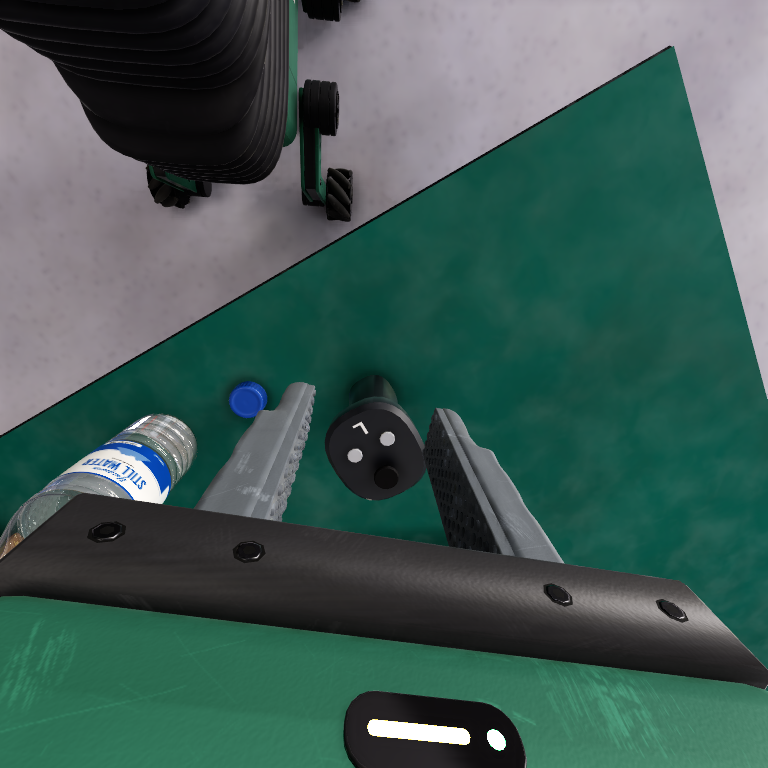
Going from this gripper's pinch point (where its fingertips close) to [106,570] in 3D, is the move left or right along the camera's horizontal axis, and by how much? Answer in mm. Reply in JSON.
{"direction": "left", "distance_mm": 31}

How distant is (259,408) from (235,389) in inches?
1.03

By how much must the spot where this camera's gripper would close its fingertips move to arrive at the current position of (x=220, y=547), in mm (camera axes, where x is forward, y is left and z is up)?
(-122, 19, -8)

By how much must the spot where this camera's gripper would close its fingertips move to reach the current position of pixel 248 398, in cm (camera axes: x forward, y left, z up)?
(18.1, 11.3, 0.4)

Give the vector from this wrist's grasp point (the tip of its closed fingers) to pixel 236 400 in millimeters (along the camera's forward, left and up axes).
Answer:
(181, 124, 2)

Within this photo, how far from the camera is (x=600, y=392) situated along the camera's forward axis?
393mm

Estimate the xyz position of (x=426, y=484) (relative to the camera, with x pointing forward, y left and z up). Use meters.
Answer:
(0.414, -0.042, -0.100)

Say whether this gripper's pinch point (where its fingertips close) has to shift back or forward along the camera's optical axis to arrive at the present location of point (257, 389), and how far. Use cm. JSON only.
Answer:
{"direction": "forward", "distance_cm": 18.2}

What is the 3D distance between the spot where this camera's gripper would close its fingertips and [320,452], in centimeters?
22.6

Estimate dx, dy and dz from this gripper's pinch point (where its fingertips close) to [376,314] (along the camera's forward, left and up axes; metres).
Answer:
(0.177, 0.001, 0.077)

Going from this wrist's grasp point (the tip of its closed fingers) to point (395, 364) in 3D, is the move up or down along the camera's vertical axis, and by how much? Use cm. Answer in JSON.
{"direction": "up", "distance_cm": 3.4}

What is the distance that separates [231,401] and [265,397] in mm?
29

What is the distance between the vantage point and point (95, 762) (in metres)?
0.036

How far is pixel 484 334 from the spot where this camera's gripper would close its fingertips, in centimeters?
21.8

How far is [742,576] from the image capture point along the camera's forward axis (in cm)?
46.7

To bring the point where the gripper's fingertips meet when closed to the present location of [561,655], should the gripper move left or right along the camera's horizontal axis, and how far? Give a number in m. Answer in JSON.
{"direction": "right", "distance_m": 0.031}

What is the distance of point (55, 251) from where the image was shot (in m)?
1.102

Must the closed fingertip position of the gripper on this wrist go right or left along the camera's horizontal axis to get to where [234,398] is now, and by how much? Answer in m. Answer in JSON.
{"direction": "left", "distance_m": 0.125}

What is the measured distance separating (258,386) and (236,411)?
29 millimetres

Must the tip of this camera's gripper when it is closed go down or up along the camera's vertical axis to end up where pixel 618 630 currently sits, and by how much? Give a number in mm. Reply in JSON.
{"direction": "down", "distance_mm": 21}
